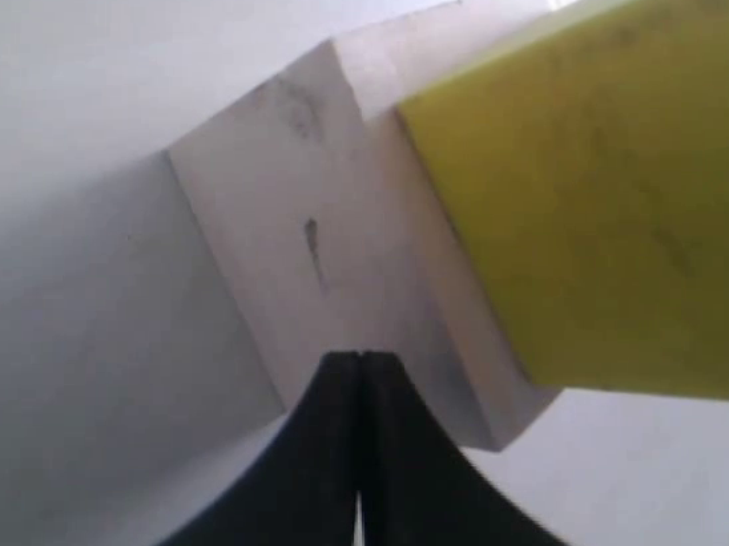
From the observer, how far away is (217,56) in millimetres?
181

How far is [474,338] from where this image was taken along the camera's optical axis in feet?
0.394

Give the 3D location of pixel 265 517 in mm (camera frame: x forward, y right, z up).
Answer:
(69, -10, -25)

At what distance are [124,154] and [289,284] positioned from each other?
0.055 meters

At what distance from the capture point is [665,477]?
0.292m

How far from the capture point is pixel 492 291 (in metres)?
0.120

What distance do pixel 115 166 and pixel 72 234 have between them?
2.0 cm

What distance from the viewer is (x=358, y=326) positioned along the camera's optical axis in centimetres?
13.8

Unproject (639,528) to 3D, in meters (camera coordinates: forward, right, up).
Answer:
(0.277, 0.111, -0.103)

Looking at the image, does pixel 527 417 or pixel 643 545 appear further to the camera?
pixel 643 545

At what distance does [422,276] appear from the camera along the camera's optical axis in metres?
0.117

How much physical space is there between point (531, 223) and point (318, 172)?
0.042m

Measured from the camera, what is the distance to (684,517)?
29.8cm

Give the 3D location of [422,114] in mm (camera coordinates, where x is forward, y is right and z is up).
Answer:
(110, 10, 27)

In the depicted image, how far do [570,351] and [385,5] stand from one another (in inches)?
6.01

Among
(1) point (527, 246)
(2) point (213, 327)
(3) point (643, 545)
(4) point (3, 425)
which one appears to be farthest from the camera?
(3) point (643, 545)

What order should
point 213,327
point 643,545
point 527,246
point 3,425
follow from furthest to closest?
1. point 643,545
2. point 213,327
3. point 3,425
4. point 527,246

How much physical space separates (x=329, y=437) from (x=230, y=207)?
0.083 meters

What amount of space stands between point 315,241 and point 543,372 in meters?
0.051

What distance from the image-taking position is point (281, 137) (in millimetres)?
128

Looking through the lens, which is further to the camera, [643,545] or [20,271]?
[643,545]

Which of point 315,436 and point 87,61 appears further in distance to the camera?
point 87,61

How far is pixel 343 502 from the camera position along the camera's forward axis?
74mm
